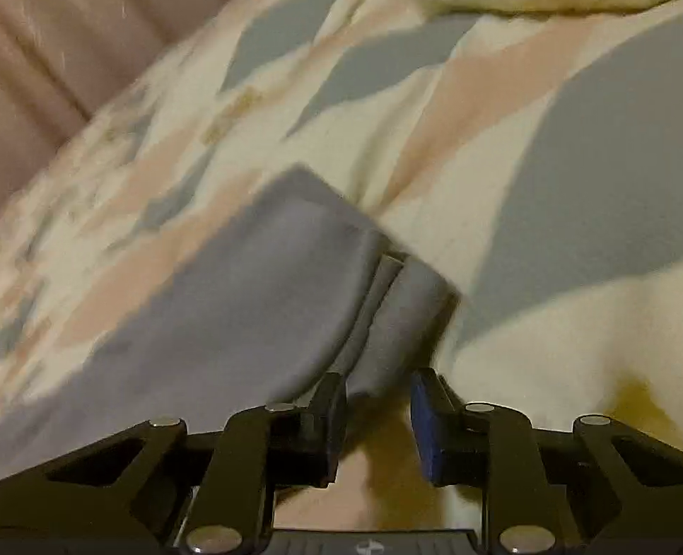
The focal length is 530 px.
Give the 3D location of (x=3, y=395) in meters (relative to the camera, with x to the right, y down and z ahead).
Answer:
(-0.339, 0.118, 0.441)

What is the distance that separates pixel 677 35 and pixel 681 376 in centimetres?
14.6

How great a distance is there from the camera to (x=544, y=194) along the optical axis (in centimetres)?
16.5

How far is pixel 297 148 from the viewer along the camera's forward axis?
13.76 inches

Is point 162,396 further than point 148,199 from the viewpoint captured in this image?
No

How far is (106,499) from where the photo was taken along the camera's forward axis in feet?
0.220

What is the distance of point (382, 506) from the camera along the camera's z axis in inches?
5.48

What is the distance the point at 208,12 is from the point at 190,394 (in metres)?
1.871

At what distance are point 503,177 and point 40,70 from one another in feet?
6.224

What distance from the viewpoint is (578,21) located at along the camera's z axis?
0.265 metres

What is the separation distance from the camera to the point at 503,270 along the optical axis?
0.514 ft

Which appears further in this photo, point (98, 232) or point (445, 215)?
point (98, 232)

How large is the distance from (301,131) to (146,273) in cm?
15.0

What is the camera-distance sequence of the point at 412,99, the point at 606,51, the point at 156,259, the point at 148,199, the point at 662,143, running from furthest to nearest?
the point at 148,199
the point at 156,259
the point at 412,99
the point at 606,51
the point at 662,143

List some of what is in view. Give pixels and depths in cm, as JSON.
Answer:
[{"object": "quilt", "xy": [660, 183], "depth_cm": 13.5}]

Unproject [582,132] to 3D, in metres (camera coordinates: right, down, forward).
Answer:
(0.086, -0.052, 0.171)

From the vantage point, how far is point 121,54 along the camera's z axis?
164.9 cm

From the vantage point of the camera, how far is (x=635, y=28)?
0.650 feet
